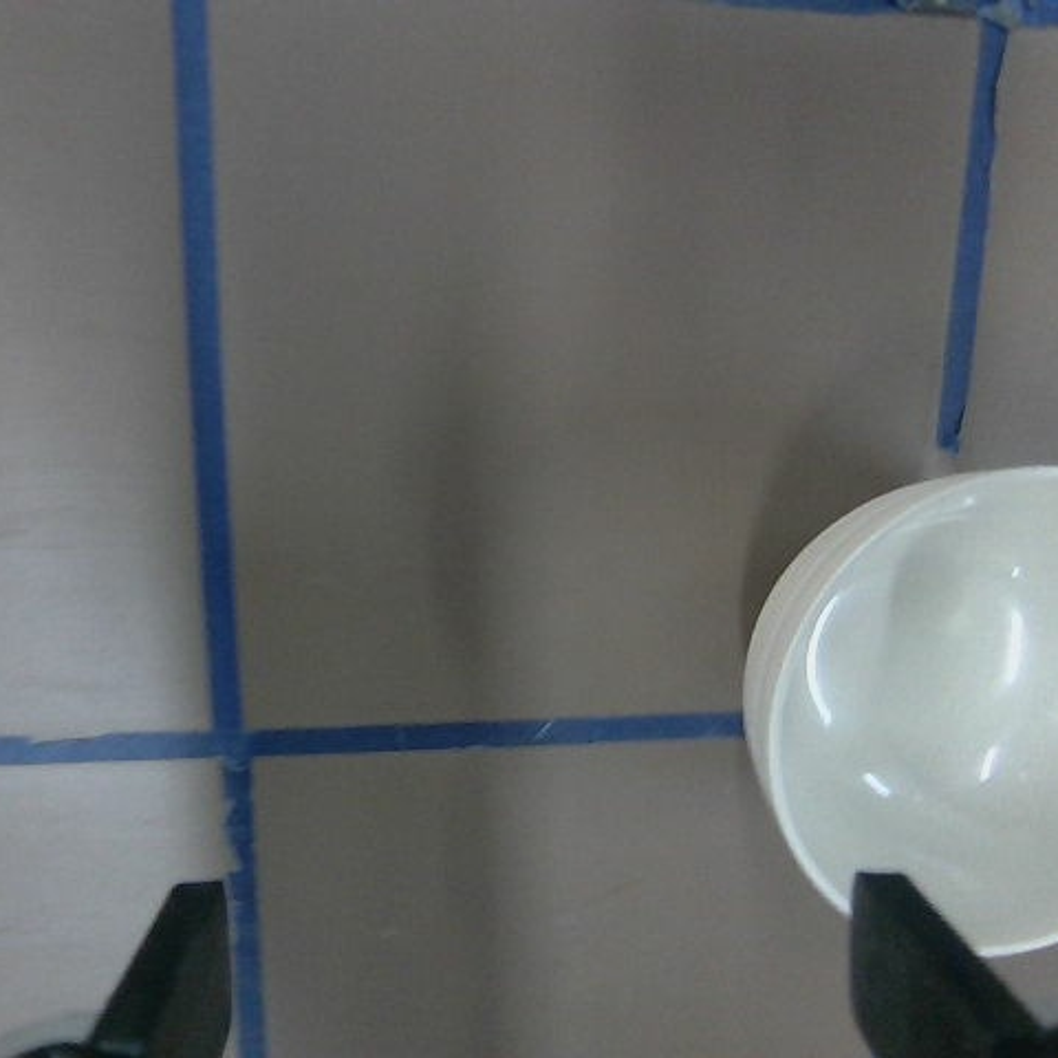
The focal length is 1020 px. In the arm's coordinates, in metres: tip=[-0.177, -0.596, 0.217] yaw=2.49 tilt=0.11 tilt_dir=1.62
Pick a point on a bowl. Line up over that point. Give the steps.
Bowl: pixel (948, 693)
Where the gripper would land: (444, 577)
Error right in the image ≈ 0.184 m
Error up in the image ≈ -0.043 m
Image right, in the arm's axes = (cos(yaw), sin(yaw)) = (cos(2.49), sin(2.49)) = (-0.795, 0.606)
Image up, in the arm's axes = (-sin(yaw), cos(yaw)) = (-0.606, -0.795)
Move = error right * image right + error up * image up = 0.184 * (-0.795, 0.606) + (-0.043) * (-0.606, -0.795) = (-0.120, 0.146) m
Target = tip + move = (-0.177, -0.596) + (-0.120, 0.146) = (-0.297, -0.450) m
Distance to move = sqrt((-0.120)^2 + 0.146^2) = 0.189 m
Lined up to begin with (within 0.02 m)? 0.189 >= 0.02, so no
